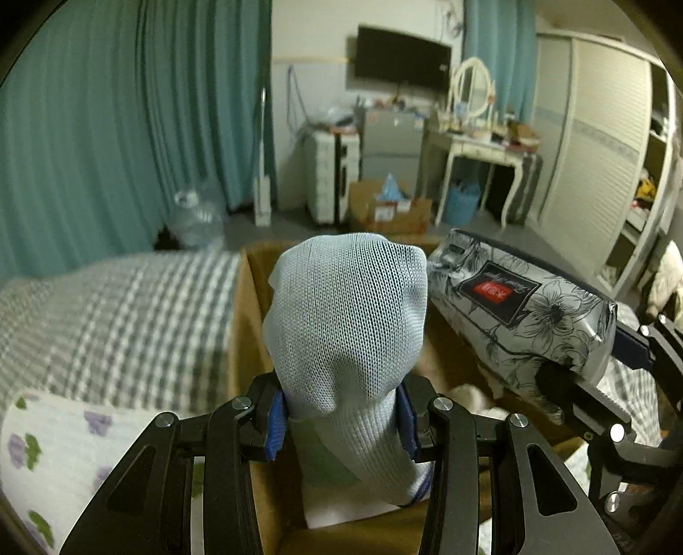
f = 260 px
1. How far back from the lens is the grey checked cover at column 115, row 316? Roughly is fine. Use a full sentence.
In camera coordinates, the grey checked cover at column 115, row 316 has a depth of 24 centimeters.
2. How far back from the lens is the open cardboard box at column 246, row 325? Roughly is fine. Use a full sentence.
In camera coordinates, the open cardboard box at column 246, row 325 has a depth of 14 centimeters.
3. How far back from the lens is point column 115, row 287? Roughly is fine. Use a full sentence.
In camera coordinates, point column 115, row 287 has a depth of 27 centimeters.
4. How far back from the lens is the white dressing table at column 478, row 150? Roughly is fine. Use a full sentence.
In camera coordinates, the white dressing table at column 478, row 150 has a depth of 142 centimeters.
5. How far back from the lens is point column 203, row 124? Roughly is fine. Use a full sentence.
In camera coordinates, point column 203, row 124 has a depth of 139 centimeters.
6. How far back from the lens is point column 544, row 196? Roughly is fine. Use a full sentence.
In camera coordinates, point column 544, row 196 has a depth of 170 centimeters.
